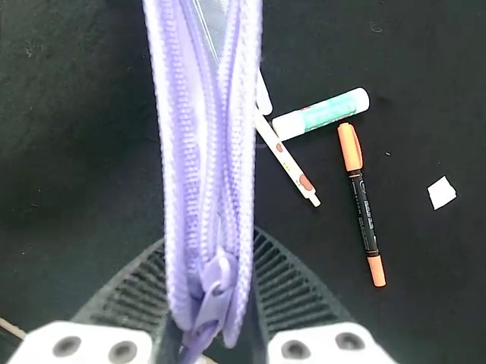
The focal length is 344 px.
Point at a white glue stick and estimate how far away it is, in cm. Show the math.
Location: (323, 113)
Endpoints: (275, 130), (368, 96)
Apparent size = √((368 - 275)² + (130 - 96)²) = 99 px
True size ≈ 8.2 cm
Distance = focal length × true size / apparent size = 344 × 8.2 / 99 = 28.5 cm
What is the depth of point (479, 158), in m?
0.31
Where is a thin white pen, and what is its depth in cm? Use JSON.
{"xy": [288, 158], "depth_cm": 28.4}
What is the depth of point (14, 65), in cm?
27.0
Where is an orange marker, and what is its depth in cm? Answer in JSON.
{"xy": [362, 205], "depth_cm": 28.9}
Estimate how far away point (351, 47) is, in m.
0.30
